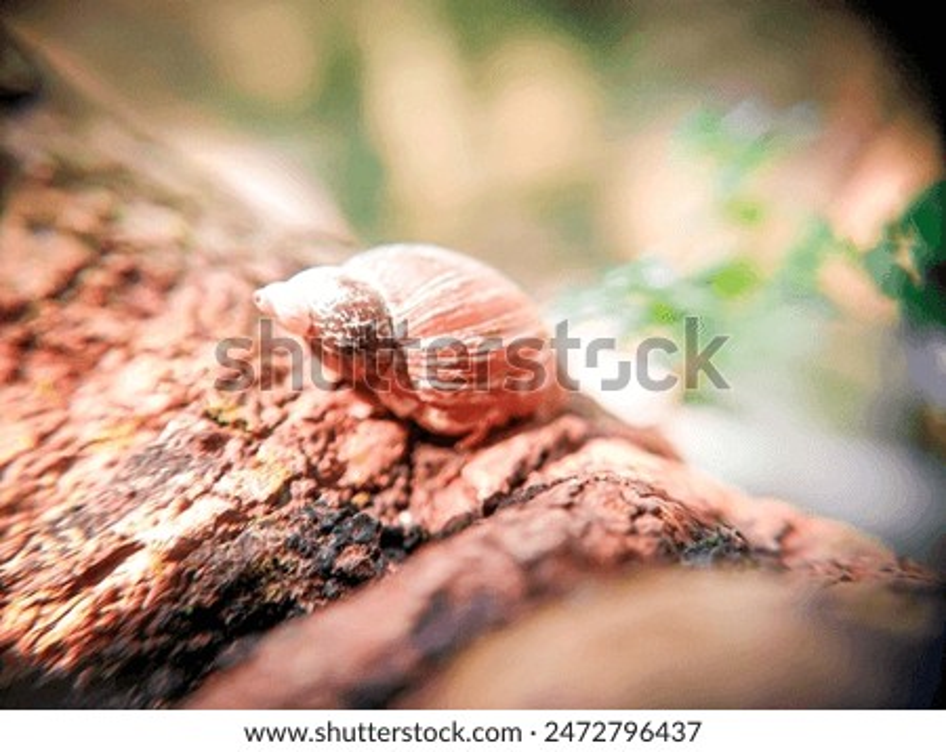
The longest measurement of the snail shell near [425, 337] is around 1.9 cm.
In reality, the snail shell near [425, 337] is 1.0 cm wide.
